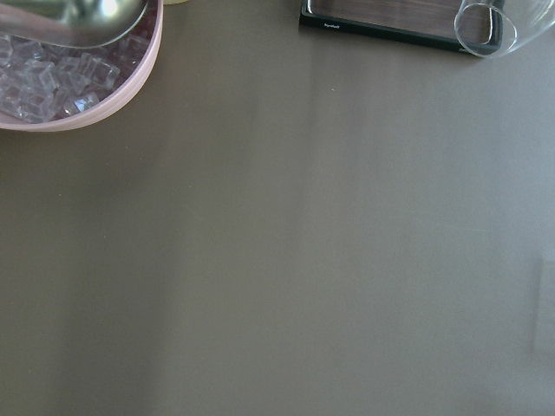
What's the range from the camera to point [244, 159]? Reply in plain English.
40.0 cm or so.
What distance is there between point [139, 152] and point [59, 172]? Reply in plain English.
approx 7.6 cm
What distance separates point [244, 159] from point [295, 23]? Reply in plain English.
Looks like 15.2 cm.
What's the distance to point [190, 382] from the camera position? Reply in plain English.
Roughly 37.9 cm.
Point [295, 23] is how far from the camera? Reply in plain English.
The camera is 41.5 cm from point [295, 23].
